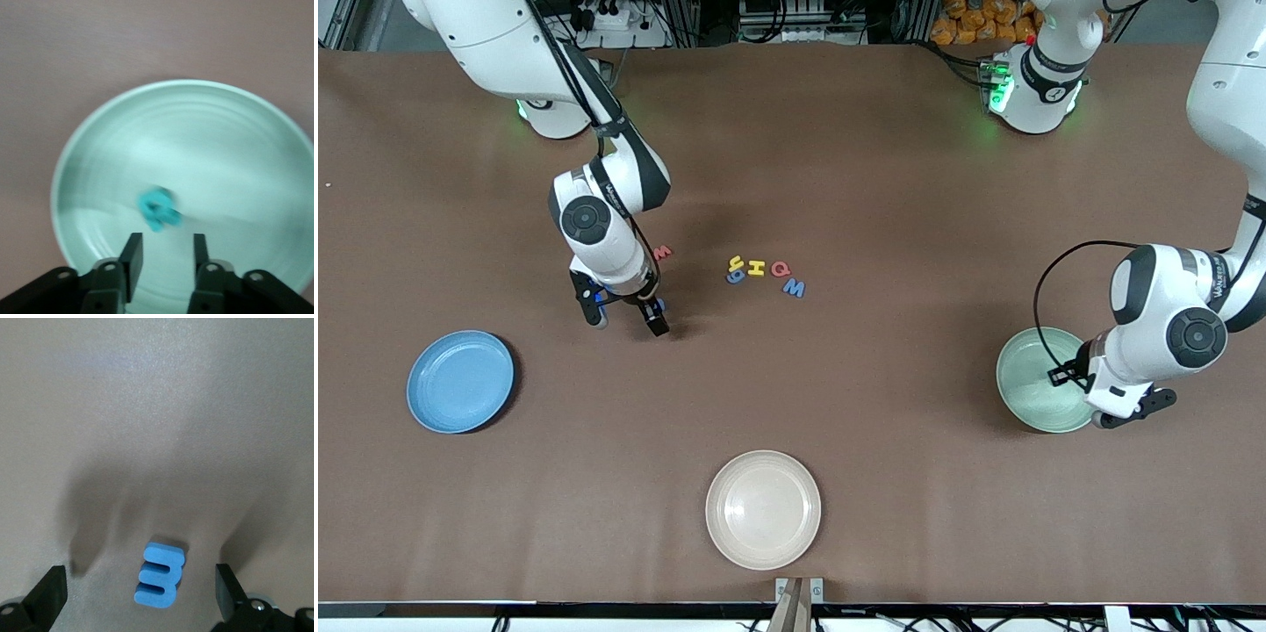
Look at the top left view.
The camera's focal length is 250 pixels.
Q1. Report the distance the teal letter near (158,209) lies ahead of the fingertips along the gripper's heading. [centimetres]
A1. 3.5cm

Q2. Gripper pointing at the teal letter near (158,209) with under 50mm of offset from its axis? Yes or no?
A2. Yes

